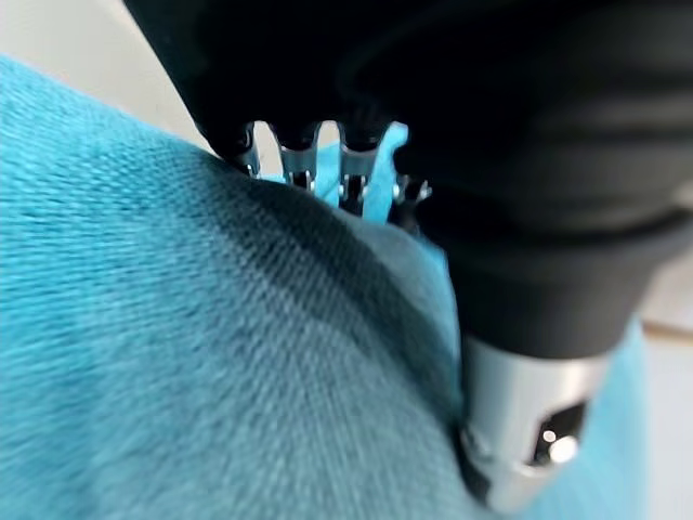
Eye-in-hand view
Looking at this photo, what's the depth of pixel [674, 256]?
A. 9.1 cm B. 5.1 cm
B.
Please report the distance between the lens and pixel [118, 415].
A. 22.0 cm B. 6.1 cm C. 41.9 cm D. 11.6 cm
B.
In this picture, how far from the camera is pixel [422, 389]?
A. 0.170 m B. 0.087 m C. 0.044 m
B.
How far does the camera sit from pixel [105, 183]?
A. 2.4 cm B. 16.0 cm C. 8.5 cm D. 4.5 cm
C.
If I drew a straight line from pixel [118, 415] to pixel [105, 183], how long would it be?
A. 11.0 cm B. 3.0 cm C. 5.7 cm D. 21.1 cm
C.
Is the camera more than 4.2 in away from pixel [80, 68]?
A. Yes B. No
A.
